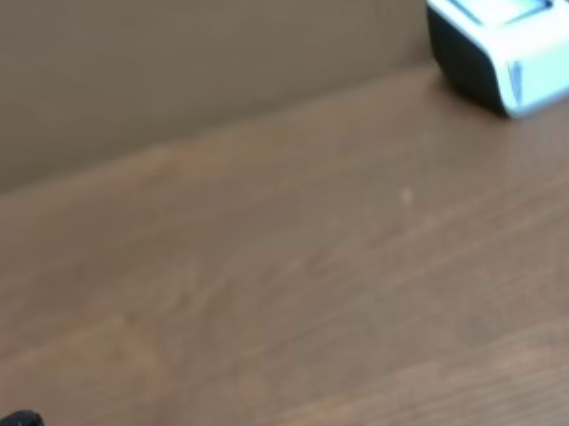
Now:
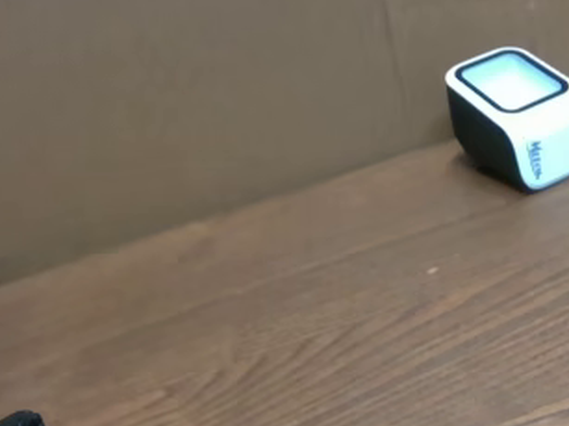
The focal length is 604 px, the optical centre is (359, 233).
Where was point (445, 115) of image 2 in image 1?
[424, 34]
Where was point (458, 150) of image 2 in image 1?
[436, 73]
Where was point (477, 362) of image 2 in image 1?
[450, 287]
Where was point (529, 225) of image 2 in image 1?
[507, 150]
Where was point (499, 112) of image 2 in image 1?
[480, 28]
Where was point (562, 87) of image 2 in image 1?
[547, 3]
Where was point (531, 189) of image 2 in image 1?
[510, 113]
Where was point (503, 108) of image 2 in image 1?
[484, 24]
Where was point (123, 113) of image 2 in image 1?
[77, 26]
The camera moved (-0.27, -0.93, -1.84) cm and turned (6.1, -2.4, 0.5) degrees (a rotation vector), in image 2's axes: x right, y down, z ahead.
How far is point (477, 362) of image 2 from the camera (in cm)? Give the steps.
Same point in image 1: (450, 287)
Lens distortion: small
With the camera's turn undone = (450, 287) rotated by (-6.1, 2.4, -0.5) degrees = (478, 352)
Parallax in y = 352 - 362 = -10 px
Pixels from centre = 352 - 233 = 119 px
Depth = (focal length * move down - pixels from centre * move ahead) / parallax = (604 * (-0.93) - 119 * (-1.84)) / (-10) = (-561.72 - (-218.96)) / (-10) = -342.76 / (-10) = 34.3 cm
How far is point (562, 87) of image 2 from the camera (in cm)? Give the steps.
Same point in image 1: (547, 3)
Lens distortion: small
With the camera's turn undone = (547, 3) rotated by (-6.1, 2.4, -0.5) degrees = (566, 70)
Parallax in y = 70 - 87 = -17 px
Pixels from centre = 70 - 233 = -163 px
Depth = (focal length * move down - pixels from centre * move ahead) / parallax = (604 * (-0.93) - (-163) * (-1.84)) / (-17) = (-561.72 - 299.92) / (-17) = -861.64 / (-17) = 50.7 cm
